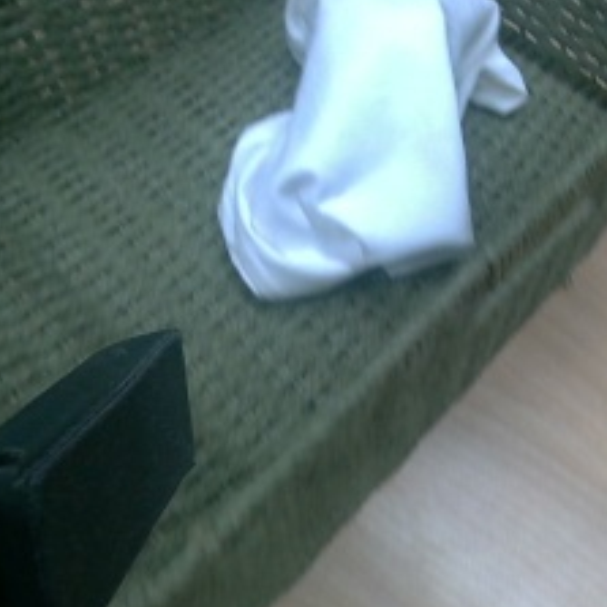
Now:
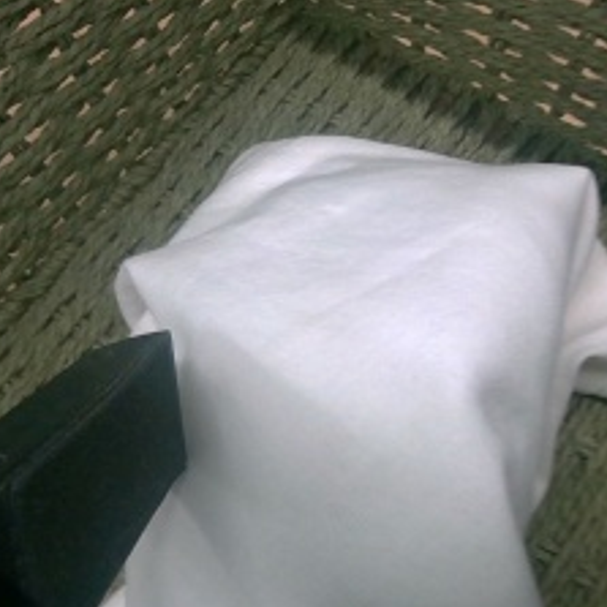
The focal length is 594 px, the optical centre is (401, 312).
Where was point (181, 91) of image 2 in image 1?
out of view
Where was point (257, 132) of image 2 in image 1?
out of view
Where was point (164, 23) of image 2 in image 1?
out of view
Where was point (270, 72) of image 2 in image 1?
out of view
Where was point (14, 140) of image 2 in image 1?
out of view
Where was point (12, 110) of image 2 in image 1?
out of view
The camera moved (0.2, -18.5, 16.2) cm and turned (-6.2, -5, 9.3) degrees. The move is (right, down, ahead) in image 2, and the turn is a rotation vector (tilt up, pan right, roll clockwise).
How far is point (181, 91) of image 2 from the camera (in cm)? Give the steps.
Match in image 1: out of view, so can't triangulate
Depth ≈ 19.2 cm
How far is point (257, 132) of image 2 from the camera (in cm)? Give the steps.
Match in image 1: out of view, so can't triangulate
Depth ≈ 20.0 cm
